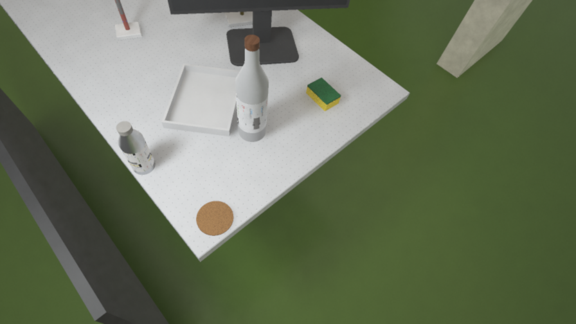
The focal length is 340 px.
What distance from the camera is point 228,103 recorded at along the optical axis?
0.969 m

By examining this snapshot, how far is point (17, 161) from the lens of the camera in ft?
2.390

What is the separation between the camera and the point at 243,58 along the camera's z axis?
1.061 metres

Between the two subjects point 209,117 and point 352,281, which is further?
point 352,281

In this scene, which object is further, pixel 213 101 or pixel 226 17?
pixel 226 17

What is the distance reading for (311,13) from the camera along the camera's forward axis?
87.32 inches

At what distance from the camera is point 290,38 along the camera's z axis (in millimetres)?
1131

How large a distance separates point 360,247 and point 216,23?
102.3 cm

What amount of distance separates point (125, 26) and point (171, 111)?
36.5 centimetres

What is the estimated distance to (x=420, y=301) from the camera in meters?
1.319

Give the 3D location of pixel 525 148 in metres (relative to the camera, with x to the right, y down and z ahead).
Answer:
(1.243, -0.069, 1.774)

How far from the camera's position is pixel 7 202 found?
4.525ft

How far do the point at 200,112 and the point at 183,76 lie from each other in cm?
14.4

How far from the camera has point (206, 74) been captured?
1.020m

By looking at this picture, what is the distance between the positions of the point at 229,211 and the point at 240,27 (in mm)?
677

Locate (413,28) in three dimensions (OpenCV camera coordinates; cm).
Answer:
(82.6, -87.7, 222.9)

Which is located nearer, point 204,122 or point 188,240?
point 188,240
